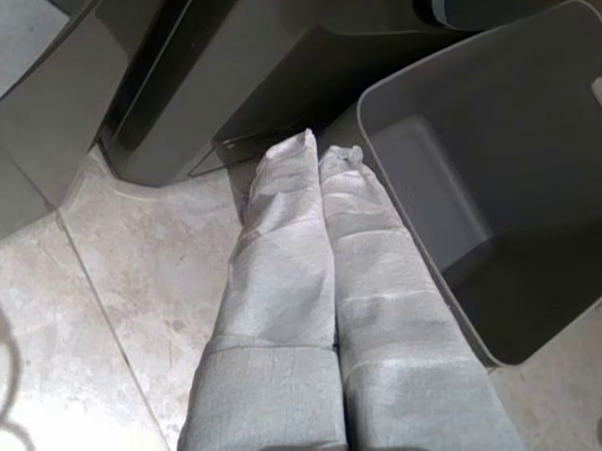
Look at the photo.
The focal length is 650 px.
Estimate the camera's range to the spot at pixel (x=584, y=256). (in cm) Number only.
73.8
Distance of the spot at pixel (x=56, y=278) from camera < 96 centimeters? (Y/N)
Y
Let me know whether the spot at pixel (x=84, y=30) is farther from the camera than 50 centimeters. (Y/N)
N
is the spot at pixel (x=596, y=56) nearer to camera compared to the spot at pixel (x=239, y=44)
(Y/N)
N
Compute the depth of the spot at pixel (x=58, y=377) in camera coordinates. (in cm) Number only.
64.8
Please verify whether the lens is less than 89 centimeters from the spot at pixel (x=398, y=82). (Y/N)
Y
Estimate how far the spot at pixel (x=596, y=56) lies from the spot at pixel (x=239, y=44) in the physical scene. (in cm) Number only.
46.2
